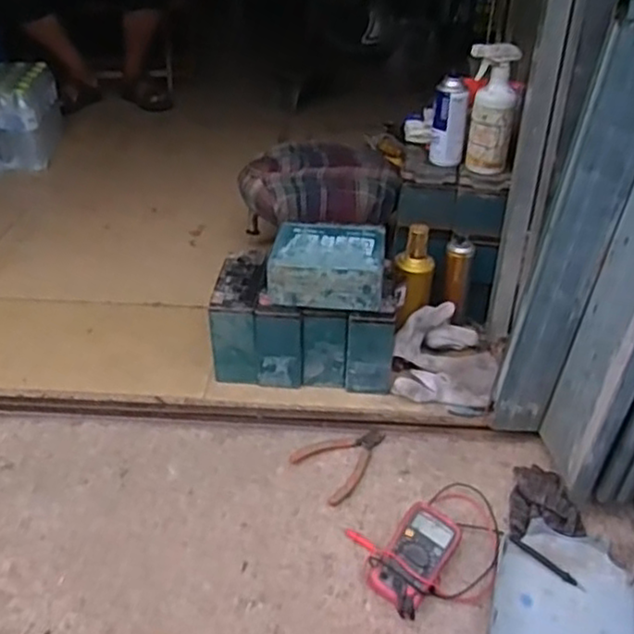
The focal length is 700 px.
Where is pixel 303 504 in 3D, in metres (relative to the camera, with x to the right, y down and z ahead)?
(-0.020, 0.274, 1.017)

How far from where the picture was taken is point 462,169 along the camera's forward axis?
4.104 ft

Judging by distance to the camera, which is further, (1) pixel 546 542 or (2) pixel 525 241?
(2) pixel 525 241

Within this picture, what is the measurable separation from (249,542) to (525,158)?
727mm

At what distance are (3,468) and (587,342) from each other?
880mm

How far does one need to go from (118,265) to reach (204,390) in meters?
0.496

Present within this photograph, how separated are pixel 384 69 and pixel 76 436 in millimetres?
2082

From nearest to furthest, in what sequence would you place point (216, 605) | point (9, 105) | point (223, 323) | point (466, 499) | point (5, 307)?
point (216, 605) < point (466, 499) < point (223, 323) < point (5, 307) < point (9, 105)

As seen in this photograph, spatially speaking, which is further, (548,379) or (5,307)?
(5,307)

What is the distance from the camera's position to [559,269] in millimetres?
925

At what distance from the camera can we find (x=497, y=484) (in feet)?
3.384

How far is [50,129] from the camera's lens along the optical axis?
83.87 inches

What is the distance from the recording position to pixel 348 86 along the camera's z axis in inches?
102.44

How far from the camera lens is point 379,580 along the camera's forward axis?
89.9 cm

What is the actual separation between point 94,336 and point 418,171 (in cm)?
67.8

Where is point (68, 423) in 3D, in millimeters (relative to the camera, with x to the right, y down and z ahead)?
(-403, 172, 1123)

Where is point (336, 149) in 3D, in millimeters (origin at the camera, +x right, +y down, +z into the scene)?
(43, -369, 1530)

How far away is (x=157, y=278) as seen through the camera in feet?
4.940

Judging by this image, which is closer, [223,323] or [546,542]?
[546,542]

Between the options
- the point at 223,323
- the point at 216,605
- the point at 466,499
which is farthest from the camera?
the point at 223,323

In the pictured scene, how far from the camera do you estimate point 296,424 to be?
44.28 inches

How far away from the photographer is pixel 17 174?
198.7 centimetres

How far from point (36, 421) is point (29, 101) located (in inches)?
46.88
